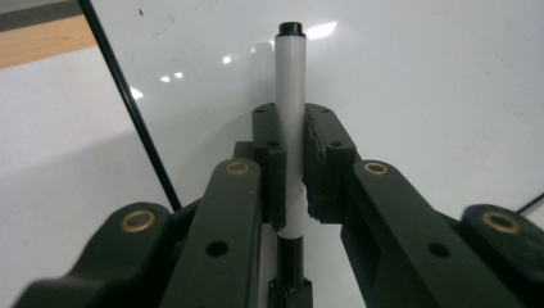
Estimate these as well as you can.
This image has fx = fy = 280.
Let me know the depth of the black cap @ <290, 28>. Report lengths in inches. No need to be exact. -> Approximately 4 in.
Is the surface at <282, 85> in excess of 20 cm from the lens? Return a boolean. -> False
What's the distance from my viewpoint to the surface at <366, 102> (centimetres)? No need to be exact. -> The camera is 12 cm from the surface at <366, 102>.
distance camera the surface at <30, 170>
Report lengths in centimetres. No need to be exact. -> Close to 20 cm.
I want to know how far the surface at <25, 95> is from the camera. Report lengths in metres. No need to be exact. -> 0.23 m.
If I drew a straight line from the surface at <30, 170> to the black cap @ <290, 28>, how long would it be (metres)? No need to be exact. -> That's roughly 0.22 m.
